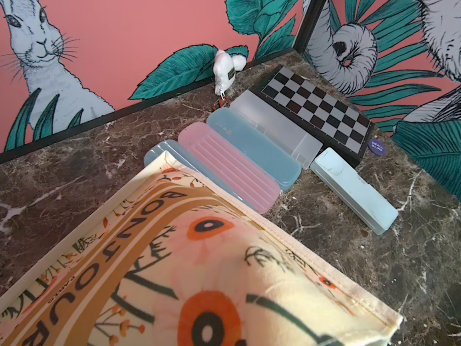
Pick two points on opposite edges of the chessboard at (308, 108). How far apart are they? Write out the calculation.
Actual size ≈ 28.1 cm
Edges: (264, 80), (366, 145)
Apparent size = √((366 - 264)² + (145 - 80)²) = 121 px
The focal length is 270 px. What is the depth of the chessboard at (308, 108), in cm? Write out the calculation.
Depth = focal length × actual size / apparent size = 270 × 28.1 / 121 = 62.7 cm
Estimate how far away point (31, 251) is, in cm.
37.6
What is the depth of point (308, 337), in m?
0.083
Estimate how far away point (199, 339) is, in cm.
11.2
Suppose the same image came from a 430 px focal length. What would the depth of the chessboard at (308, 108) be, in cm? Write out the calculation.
Depth = focal length × actual size / apparent size = 430 × 28.1 / 121 = 99.9 cm
